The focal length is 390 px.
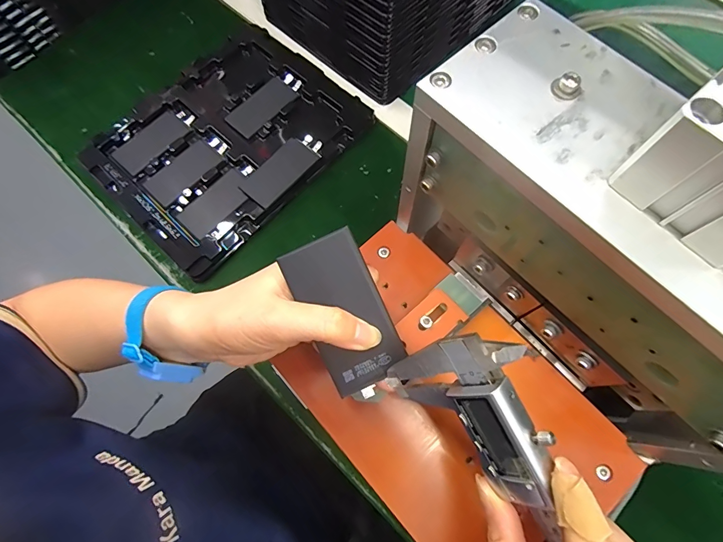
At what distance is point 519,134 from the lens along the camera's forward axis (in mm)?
165

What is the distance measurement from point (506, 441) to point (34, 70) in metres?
0.695

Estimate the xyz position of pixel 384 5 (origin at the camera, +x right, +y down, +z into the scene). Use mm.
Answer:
(21, -242, 357)

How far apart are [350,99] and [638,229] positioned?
372 mm

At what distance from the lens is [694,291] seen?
5.83 inches

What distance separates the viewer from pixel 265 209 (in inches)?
16.22

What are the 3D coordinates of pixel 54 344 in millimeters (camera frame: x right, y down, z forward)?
(-240, 58, 306)

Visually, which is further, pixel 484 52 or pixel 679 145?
pixel 484 52

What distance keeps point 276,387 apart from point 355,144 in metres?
0.276

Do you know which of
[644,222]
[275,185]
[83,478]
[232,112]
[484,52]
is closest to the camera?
[644,222]

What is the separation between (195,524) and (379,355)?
0.142m

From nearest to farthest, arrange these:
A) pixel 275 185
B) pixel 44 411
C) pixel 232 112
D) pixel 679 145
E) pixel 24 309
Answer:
pixel 679 145 < pixel 44 411 < pixel 24 309 < pixel 275 185 < pixel 232 112

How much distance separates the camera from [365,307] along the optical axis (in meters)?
0.219

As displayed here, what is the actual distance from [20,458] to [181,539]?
0.096 meters

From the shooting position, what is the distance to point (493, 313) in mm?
273

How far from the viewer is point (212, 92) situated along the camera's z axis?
47.5 cm

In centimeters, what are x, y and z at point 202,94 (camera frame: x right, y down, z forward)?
(-19.3, -21.4, 47.5)

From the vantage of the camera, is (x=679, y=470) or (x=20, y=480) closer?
(x=20, y=480)

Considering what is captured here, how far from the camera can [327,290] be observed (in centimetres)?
21.8

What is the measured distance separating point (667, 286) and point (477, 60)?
0.124 m

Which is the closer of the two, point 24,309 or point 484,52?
point 484,52

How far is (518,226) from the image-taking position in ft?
0.641

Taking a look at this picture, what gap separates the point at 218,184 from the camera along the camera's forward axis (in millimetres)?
430
